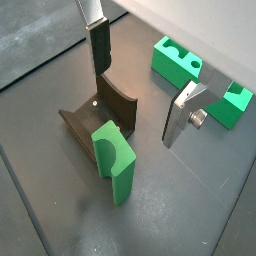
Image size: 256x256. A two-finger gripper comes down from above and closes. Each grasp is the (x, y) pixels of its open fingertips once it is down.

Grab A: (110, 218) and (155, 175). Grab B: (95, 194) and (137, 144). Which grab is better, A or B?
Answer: B

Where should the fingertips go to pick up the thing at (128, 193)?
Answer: [[89, 158], [138, 159]]

